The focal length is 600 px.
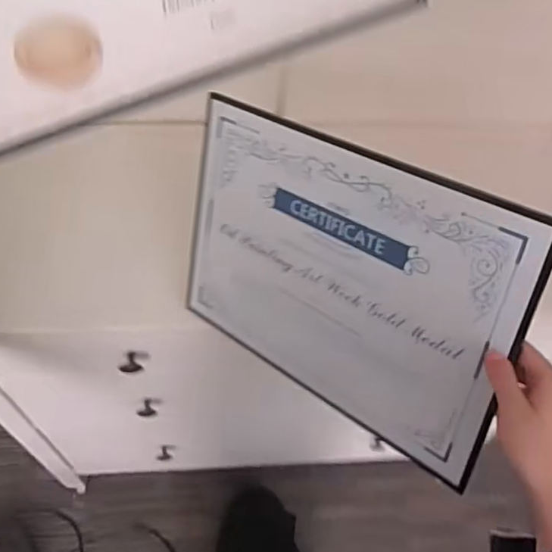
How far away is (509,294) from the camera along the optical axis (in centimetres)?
43.6

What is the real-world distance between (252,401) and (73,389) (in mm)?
310

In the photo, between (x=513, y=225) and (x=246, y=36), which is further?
(x=513, y=225)

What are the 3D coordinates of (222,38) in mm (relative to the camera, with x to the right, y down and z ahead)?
(-21, -94, 234)

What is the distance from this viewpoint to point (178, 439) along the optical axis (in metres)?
1.134

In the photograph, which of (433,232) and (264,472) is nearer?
(433,232)

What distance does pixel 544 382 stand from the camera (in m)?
0.429

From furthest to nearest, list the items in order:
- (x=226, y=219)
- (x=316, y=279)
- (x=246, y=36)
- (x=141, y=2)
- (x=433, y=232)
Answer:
(x=226, y=219) > (x=316, y=279) > (x=433, y=232) > (x=246, y=36) > (x=141, y=2)

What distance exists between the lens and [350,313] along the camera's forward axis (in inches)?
21.35

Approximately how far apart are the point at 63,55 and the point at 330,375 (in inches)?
16.66

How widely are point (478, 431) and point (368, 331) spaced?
12.0cm

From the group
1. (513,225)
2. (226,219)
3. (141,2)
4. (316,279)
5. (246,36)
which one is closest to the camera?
(141,2)

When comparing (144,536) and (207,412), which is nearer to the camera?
(207,412)

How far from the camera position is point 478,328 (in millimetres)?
462

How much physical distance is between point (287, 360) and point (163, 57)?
42.4 cm

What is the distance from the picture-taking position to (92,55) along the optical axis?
0.223m

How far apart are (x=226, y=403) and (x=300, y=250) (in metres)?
0.606

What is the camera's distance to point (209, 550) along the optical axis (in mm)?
1325

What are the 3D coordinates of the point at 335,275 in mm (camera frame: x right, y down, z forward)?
(54, -1, 538)

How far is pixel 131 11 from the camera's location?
0.702ft

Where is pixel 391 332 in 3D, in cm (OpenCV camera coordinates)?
(9.9, 4.8, 51.7)

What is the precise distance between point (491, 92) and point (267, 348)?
1.433 ft

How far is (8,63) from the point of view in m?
0.215
